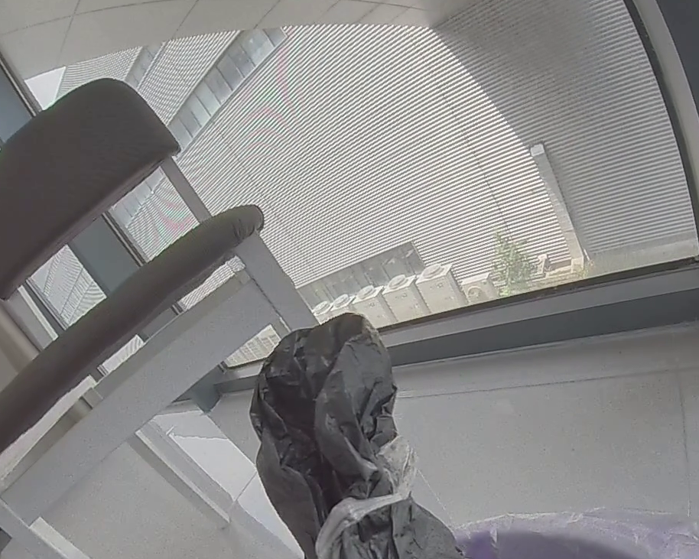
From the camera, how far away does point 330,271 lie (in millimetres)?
906

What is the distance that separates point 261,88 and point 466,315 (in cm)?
59.4

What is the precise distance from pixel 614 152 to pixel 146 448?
896 millimetres

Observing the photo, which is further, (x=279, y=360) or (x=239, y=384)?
(x=239, y=384)

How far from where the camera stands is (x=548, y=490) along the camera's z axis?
396 millimetres

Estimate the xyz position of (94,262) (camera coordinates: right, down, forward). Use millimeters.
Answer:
(-821, -90, 1177)

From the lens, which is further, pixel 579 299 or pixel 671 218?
pixel 579 299

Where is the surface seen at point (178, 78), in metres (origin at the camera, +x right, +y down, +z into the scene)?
(-0.380, -0.474, 0.857)

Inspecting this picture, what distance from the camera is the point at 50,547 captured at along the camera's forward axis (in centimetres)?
25.2

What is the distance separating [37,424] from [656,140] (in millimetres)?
777

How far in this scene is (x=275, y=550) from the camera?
538 mm

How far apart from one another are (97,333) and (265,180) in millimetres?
659

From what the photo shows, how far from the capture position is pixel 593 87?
1.619 ft

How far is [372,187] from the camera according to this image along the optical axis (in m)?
0.753

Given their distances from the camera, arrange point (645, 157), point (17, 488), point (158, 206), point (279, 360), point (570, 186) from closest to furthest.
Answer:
point (279, 360) < point (17, 488) < point (645, 157) < point (570, 186) < point (158, 206)

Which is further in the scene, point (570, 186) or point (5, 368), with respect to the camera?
point (5, 368)

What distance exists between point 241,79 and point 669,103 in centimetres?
72.5

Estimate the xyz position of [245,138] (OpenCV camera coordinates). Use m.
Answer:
(-0.215, -0.304, 0.835)

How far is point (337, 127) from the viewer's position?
723mm

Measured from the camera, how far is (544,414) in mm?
510

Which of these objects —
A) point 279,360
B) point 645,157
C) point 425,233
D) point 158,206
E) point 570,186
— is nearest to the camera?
point 279,360

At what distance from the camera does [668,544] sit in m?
0.116

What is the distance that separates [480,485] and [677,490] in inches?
9.66
